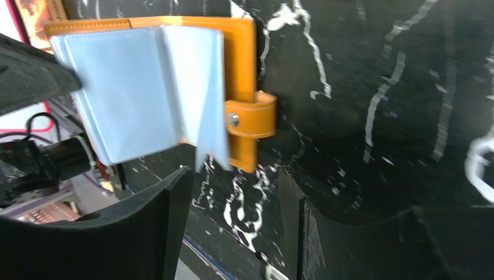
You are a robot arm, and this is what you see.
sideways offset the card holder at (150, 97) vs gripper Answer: left 6.2 cm
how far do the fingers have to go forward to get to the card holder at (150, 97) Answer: 6.1 cm
